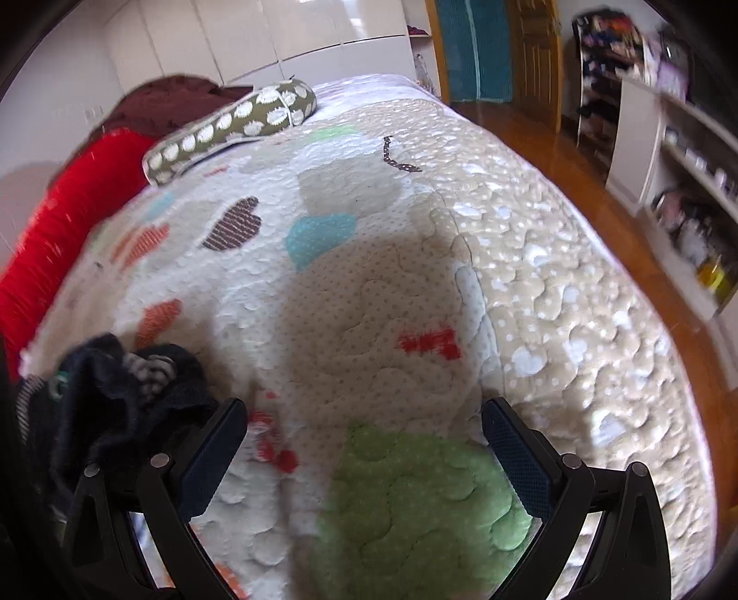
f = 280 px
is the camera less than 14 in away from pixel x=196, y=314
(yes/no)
Yes.
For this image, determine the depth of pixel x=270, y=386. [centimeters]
12 cm.
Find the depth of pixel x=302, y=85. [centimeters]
43 cm.
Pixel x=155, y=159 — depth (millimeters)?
425 mm.
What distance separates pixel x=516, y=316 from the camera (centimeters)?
11 cm.
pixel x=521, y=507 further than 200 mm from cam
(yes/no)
No.
